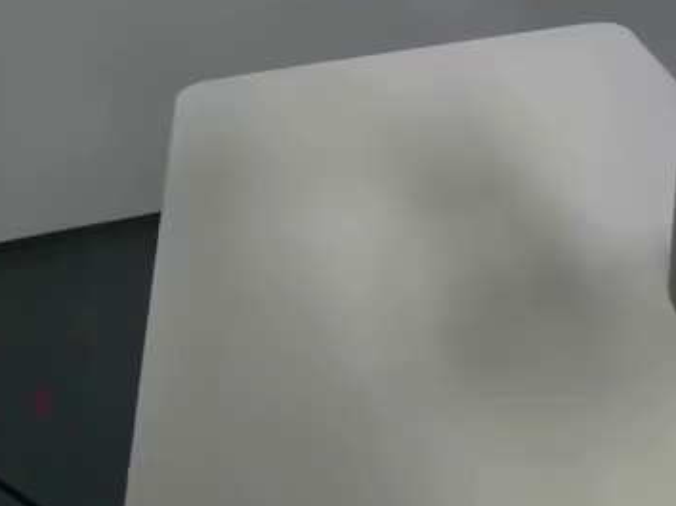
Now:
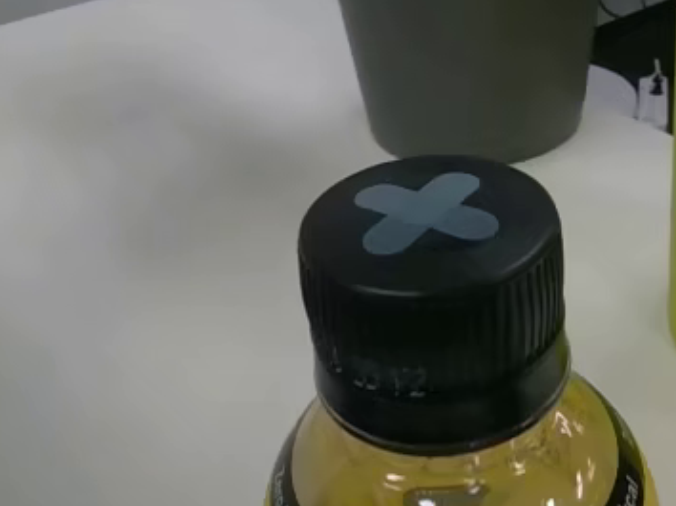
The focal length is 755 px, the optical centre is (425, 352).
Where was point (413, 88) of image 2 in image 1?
out of view
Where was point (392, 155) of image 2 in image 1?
out of view
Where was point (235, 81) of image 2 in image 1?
[567, 186]
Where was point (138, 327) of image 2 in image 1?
[451, 431]
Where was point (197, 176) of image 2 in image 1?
[518, 289]
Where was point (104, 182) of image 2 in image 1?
[445, 270]
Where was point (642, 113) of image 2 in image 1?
out of view
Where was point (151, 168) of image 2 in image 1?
[483, 268]
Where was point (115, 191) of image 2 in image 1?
[452, 283]
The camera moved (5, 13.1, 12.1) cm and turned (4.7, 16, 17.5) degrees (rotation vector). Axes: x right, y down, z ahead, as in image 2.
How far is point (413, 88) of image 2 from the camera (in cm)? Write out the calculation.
In image 1: out of view, so can't triangulate
Estimated depth ≈ 47.6 cm
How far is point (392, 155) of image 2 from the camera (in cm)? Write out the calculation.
In image 1: out of view, so can't triangulate
Estimated depth ≈ 53.3 cm
